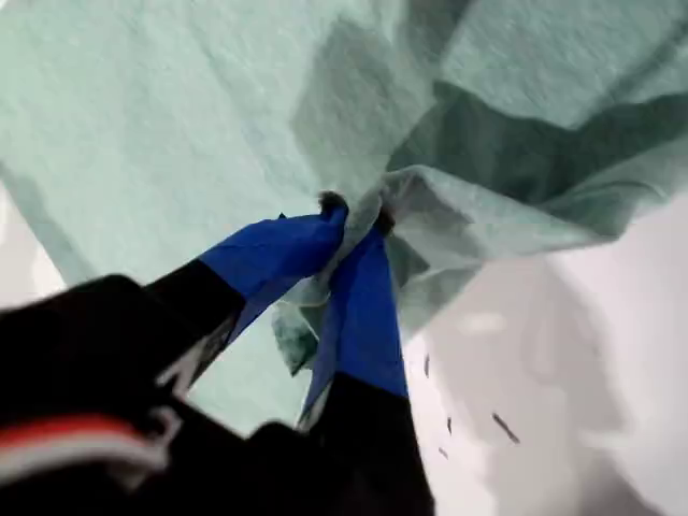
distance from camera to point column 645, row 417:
210mm
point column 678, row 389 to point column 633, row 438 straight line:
31mm
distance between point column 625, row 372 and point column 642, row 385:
7mm
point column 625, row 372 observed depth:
207mm
